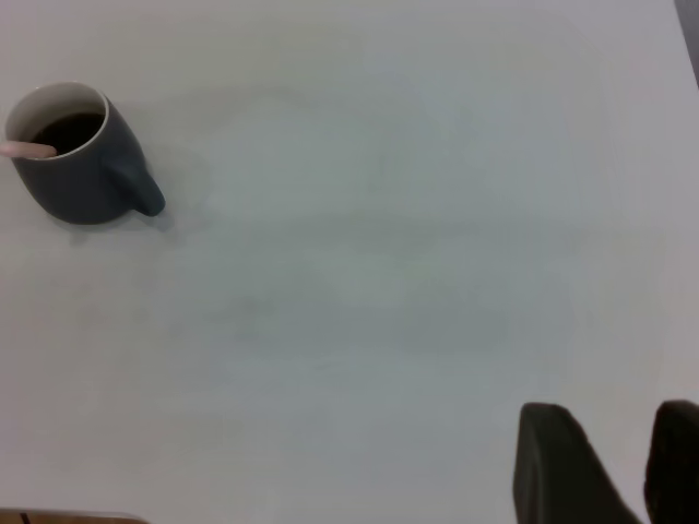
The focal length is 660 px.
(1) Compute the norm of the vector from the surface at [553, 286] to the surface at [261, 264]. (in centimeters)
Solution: 23.8cm
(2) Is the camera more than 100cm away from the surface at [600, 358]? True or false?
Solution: false
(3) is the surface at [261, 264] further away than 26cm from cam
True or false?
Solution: true
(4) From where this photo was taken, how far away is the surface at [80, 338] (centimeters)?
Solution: 51.9cm
